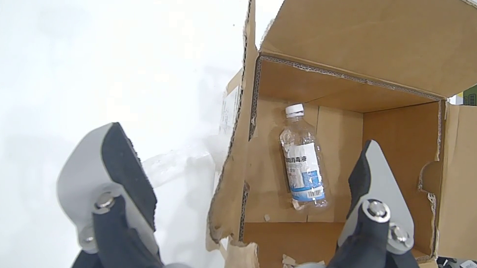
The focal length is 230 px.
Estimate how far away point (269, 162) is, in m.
0.415
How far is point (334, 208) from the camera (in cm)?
45.4
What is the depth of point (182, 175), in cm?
37.2
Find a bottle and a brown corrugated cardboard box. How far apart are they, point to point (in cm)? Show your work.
Bottle: pixel (301, 151), depth ≈ 38.0 cm
Brown corrugated cardboard box: pixel (366, 42), depth ≈ 23.1 cm
Difference across the image ≈ 12.6 cm
Depth difference = 38.0 - 23.1 = 14.9 cm
Distance = √(difference across the image² + depth difference²) = √(12.6² + 14.9²) = 19.5 cm
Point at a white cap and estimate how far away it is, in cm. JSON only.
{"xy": [295, 110], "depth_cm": 40.2}
